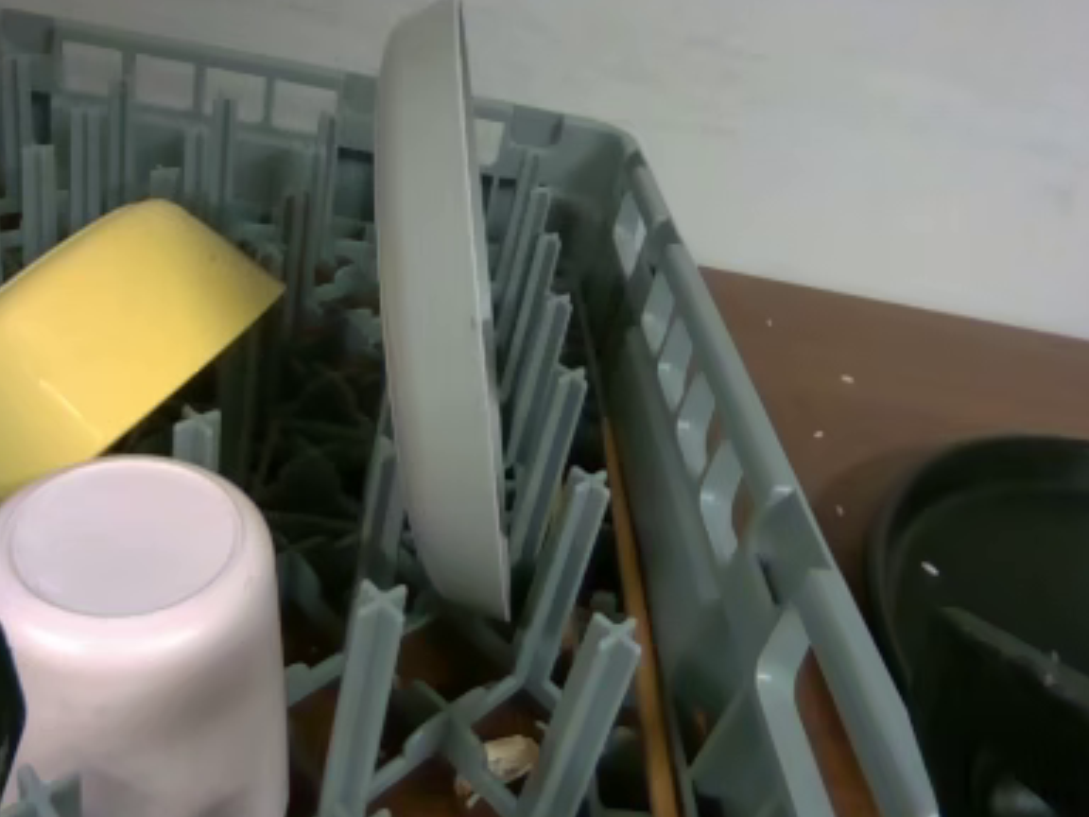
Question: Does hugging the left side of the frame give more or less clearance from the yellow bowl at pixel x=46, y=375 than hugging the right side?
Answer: less

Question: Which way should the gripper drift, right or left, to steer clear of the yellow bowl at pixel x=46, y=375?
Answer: right

